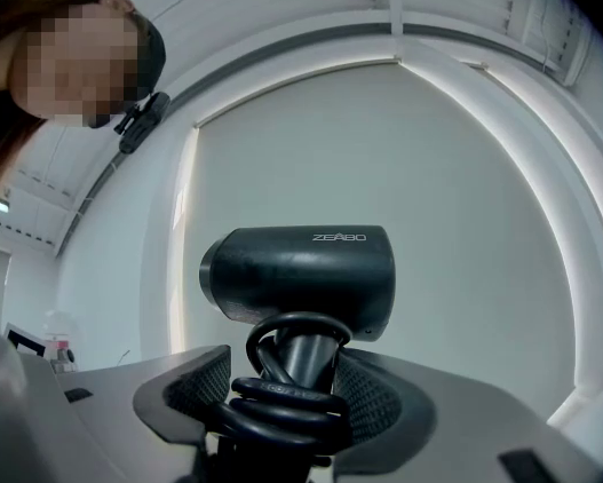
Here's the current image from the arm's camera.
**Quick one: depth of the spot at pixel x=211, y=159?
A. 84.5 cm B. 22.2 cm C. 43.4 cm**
A.

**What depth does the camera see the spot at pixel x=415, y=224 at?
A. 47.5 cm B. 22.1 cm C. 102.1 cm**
A.

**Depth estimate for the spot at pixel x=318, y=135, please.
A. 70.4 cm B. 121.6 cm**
A.

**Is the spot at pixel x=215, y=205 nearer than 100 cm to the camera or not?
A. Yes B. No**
A.

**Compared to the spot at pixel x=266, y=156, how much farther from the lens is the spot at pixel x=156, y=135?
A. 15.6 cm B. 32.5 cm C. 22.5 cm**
B.

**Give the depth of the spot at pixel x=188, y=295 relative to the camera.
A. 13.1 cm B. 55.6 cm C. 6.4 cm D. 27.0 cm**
B.

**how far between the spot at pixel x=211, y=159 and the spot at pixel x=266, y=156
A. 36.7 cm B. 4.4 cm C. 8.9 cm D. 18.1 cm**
A.

